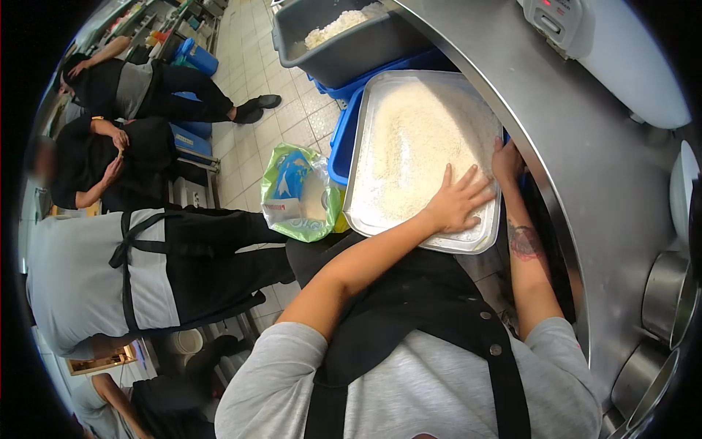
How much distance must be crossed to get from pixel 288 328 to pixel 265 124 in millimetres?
1601

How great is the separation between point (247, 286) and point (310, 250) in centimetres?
32.7

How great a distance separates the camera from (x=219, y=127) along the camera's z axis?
1585 millimetres

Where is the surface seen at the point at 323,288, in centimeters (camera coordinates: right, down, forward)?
(-5.1, 7.4, 28.0)

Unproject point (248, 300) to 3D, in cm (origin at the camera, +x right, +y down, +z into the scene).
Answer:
(-42.8, 26.2, 74.3)

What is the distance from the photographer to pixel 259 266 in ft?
2.62

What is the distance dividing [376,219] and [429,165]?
0.575ft

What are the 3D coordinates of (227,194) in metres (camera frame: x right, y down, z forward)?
(-1.007, -0.272, 1.449)

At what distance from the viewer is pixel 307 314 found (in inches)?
9.85

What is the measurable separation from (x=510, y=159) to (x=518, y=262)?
209mm

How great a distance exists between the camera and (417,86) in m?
0.48

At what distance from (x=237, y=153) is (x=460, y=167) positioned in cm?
162.6

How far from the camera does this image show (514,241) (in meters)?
0.34

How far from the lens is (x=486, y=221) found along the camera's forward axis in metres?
0.45

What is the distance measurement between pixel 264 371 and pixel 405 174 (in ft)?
1.55

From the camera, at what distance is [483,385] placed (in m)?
0.15

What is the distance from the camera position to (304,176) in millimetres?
937

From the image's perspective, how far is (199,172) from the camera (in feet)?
4.45
